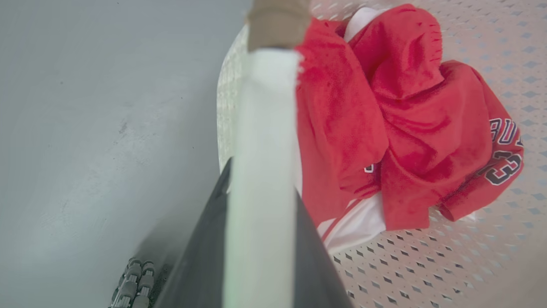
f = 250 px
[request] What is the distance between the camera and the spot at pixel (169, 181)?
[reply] 17.7 in.
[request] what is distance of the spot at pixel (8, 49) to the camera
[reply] 13.2 in.
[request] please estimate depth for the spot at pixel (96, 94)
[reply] 15.3 in.
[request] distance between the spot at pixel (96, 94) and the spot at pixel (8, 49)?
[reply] 5.6 in.
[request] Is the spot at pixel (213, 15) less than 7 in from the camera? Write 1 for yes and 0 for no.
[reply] 0
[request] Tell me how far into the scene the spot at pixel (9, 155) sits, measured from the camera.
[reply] 14.0 in.
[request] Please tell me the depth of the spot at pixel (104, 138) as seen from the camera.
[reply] 15.9 in.
